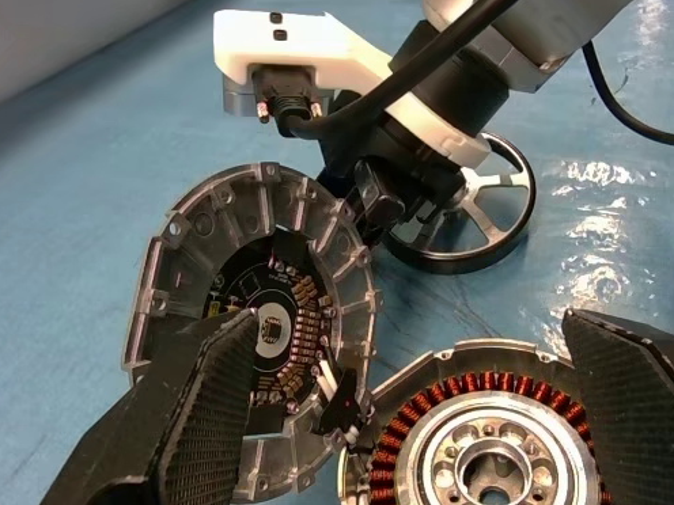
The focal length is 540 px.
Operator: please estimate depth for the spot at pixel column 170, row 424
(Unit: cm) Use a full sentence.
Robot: By my estimate, the spot at pixel column 170, row 424 is 6.8 centimeters from the camera.
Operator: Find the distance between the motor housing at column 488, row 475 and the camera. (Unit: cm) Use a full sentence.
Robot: The estimated depth of the motor housing at column 488, row 475 from the camera is 16.6 centimeters.
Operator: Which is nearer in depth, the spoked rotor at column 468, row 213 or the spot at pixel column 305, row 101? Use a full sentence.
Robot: In this photo, of the spoked rotor at column 468, row 213 and the spot at pixel column 305, row 101, the one closer to the camera is the spot at pixel column 305, row 101.
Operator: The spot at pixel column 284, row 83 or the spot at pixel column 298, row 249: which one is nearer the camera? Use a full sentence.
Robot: Between the spot at pixel column 284, row 83 and the spot at pixel column 298, row 249, the lens is nearest to the spot at pixel column 298, row 249.
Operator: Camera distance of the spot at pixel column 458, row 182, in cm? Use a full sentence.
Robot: The spot at pixel column 458, row 182 has a depth from the camera of 22.2 centimeters.
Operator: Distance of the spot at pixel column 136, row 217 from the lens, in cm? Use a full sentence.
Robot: In camera coordinates, the spot at pixel column 136, row 217 has a depth of 35.2 centimeters.
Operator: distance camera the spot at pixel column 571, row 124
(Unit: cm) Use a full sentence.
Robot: The estimated depth of the spot at pixel column 571, row 124 from the camera is 32.9 centimeters.
